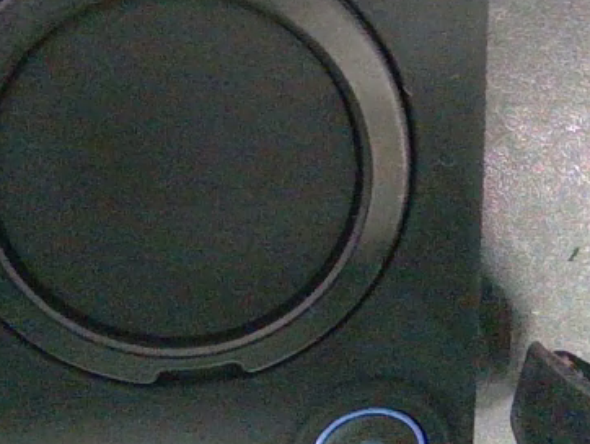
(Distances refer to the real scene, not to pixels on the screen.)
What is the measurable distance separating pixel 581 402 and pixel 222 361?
4.5 cm

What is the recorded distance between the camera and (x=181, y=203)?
0.08 m

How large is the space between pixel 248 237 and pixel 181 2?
0.096ft

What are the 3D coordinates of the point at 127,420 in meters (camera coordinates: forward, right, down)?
(0.087, -0.023, 0.027)

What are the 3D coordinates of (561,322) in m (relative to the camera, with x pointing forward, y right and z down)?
(0.106, 0.041, 0.015)

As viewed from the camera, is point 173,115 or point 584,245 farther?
point 584,245

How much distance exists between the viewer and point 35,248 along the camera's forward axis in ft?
0.25

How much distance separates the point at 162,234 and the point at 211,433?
1.18 inches

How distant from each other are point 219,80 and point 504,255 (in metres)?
0.05

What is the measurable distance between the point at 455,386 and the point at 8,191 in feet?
0.21

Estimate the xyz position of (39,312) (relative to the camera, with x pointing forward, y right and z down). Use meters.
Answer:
(0.080, -0.032, 0.012)

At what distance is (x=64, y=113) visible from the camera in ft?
0.23

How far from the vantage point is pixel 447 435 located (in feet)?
0.31

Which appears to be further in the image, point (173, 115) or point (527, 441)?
point (527, 441)

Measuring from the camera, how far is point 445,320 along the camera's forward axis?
0.291ft

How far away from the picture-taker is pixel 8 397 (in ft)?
0.28

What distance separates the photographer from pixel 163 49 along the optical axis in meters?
0.07

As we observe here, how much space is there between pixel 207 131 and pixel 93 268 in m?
0.02

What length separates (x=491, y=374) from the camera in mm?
108

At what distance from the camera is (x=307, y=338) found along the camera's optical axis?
0.280 ft
